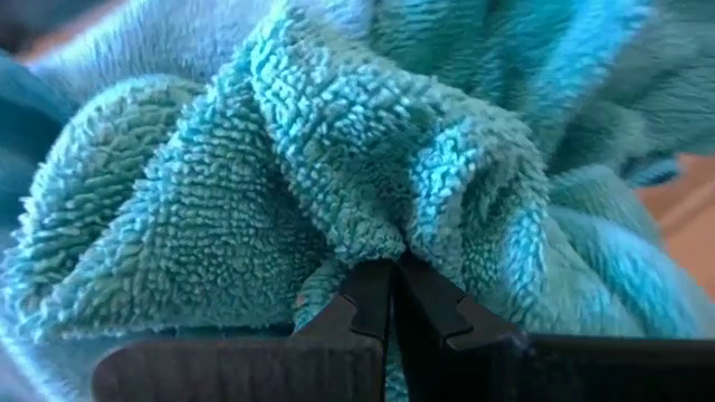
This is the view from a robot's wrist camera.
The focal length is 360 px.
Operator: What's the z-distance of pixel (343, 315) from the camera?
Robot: The depth is 6.5cm.
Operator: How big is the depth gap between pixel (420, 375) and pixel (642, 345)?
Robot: Around 3.8cm deeper.
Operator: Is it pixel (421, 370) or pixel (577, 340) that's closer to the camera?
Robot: Should be pixel (577, 340).
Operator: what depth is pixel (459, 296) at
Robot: Pixel (459, 296) sits about 7.4cm away.
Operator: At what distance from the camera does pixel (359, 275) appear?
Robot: It's roughly 8.5cm from the lens.
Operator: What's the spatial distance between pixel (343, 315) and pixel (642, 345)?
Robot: Straight line: 4.3cm.
